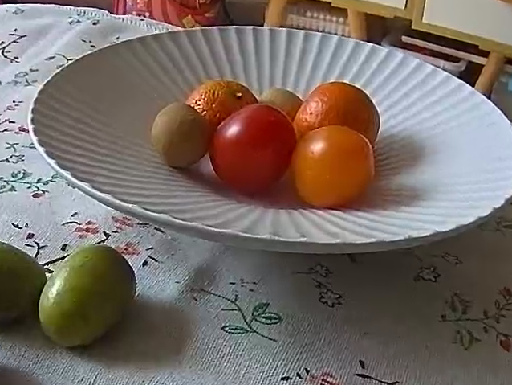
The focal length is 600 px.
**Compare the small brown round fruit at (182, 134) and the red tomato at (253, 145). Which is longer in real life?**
red tomato

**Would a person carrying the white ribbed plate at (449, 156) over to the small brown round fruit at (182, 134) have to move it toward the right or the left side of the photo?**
left

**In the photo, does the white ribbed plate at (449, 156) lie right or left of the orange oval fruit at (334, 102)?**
right

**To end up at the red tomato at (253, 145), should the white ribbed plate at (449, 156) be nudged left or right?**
left

